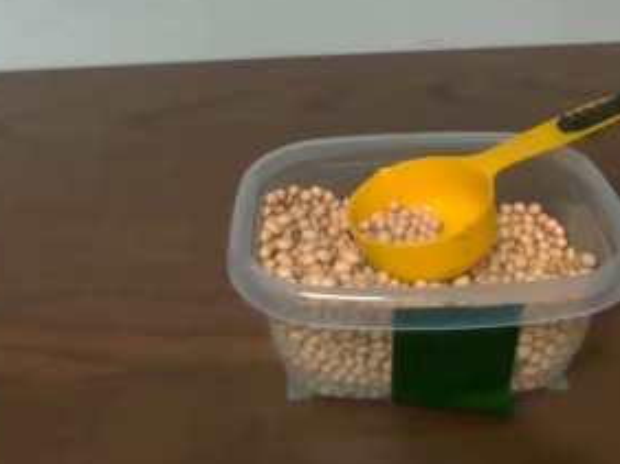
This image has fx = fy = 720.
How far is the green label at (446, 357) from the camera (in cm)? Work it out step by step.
Actual size ≈ 4.5 cm
Edges: (395, 356), (514, 360)
Size in the image = sqrt((514 - 395)^2 + (360 - 356)^2) = 119 px
Distance from the camera = focal length * actual size / size in the image = 720 * 4.5 / 119 = 27.2 cm
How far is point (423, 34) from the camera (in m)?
0.612
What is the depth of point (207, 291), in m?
0.366
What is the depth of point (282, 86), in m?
0.571
